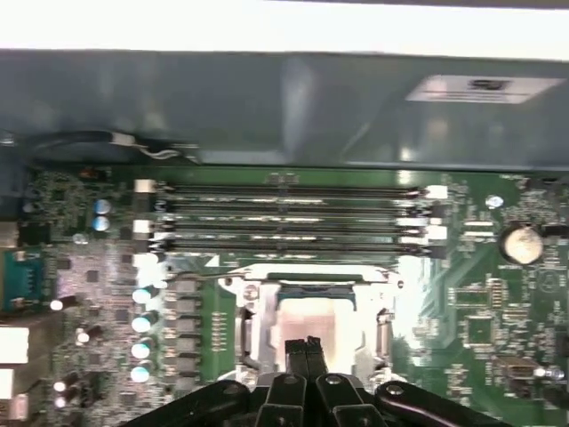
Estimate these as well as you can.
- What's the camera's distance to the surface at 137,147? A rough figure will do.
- The surface at 137,147 sits about 16 centimeters away.
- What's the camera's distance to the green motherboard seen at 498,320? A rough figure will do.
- The green motherboard seen at 498,320 sits about 19 centimeters away.
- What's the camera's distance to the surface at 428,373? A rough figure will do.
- The surface at 428,373 sits about 19 centimeters away.
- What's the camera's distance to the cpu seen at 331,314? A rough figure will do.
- The cpu seen at 331,314 sits about 19 centimeters away.
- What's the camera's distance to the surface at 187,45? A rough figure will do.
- The surface at 187,45 sits about 5 centimeters away.
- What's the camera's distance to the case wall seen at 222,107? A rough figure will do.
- The case wall seen at 222,107 sits about 11 centimeters away.
